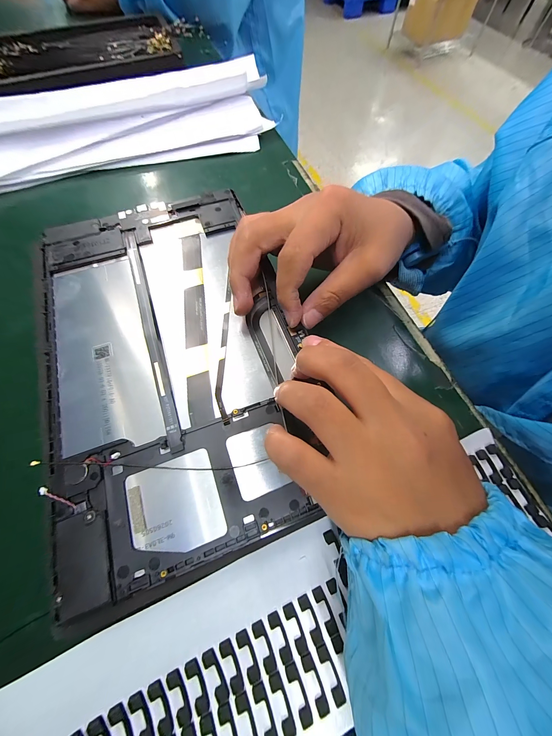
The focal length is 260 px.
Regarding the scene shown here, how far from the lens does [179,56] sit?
0.325 metres

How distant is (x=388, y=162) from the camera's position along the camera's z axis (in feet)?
5.652

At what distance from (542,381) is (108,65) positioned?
0.544 m

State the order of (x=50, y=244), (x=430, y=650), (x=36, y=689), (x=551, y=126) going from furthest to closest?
(x=50, y=244), (x=551, y=126), (x=36, y=689), (x=430, y=650)

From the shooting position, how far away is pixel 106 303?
0.563 ft

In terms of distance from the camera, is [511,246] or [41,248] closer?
[511,246]

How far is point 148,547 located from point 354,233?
0.186m

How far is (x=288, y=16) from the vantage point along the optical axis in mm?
505

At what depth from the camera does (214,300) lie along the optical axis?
0.173 metres

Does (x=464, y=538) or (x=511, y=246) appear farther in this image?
(x=511, y=246)

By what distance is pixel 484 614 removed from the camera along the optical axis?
0.080 m

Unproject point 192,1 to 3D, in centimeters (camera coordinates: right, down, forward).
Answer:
(-12.2, -53.7, 38.1)

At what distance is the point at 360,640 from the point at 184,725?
91 millimetres

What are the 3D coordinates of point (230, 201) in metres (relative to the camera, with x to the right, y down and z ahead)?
(-0.037, -0.134, 0.209)

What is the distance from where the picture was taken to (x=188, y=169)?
266 mm

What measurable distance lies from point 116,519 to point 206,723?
0.094m

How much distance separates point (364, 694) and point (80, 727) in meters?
0.119

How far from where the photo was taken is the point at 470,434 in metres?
0.159

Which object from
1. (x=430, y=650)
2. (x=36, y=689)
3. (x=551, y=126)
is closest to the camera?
(x=430, y=650)

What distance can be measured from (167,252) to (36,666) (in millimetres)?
223

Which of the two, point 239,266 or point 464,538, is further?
point 239,266

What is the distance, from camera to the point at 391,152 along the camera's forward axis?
68.36 inches

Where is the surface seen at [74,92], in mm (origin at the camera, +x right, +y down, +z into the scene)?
(-231, -316, 298)
